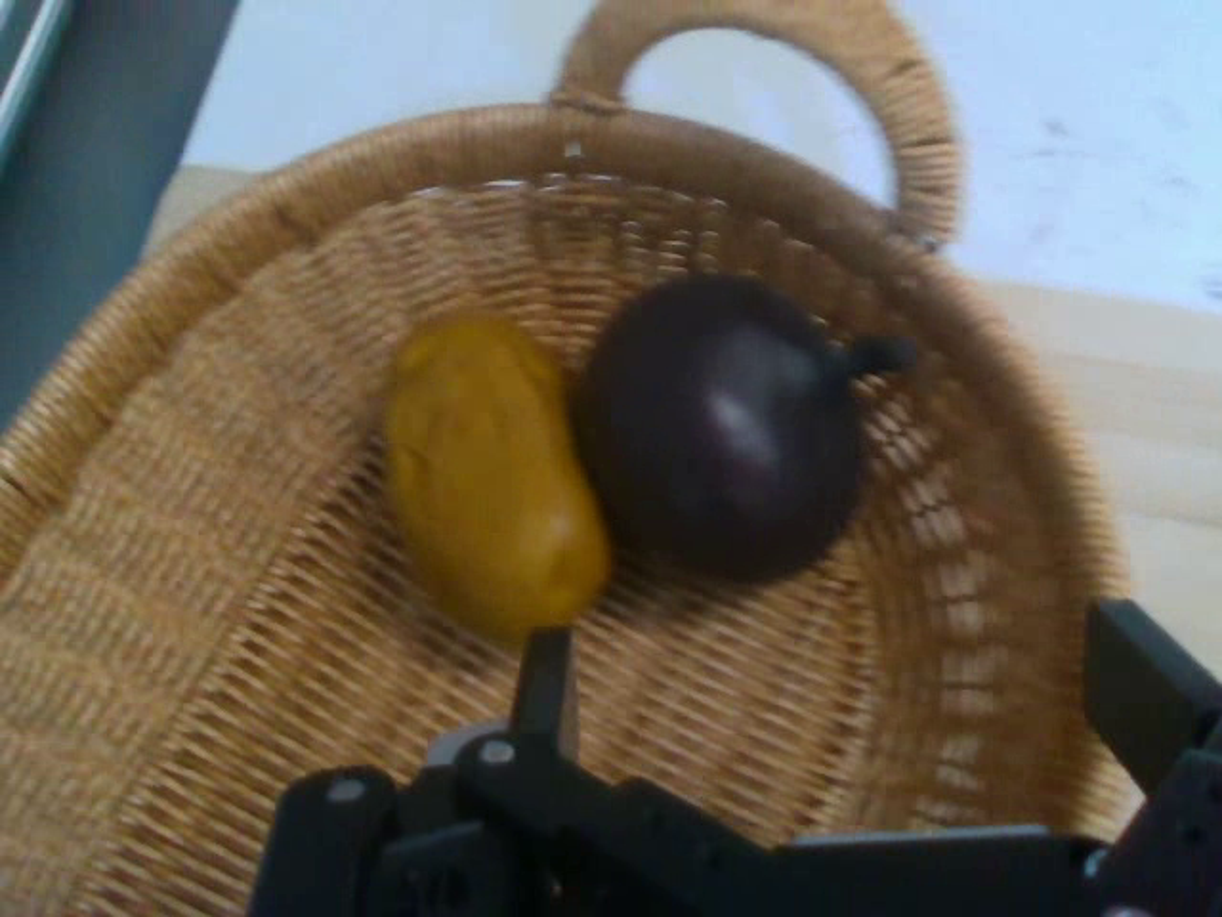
Set the gripper width for the purple fruit @ (724,430): how wide is it?
[A] 3.6 cm
[B] 0.8 cm
[C] 7.5 cm
[D] 1.7 cm
Answer: [C]
Can you tell how far the yellow fruit @ (487,480) is from the camera?
[A] 28.1 cm
[B] 53.0 cm
Answer: [A]
Please report the distance between the lens and the purple fruit @ (724,430).
[A] 27.0 cm
[B] 50.6 cm
Answer: [A]
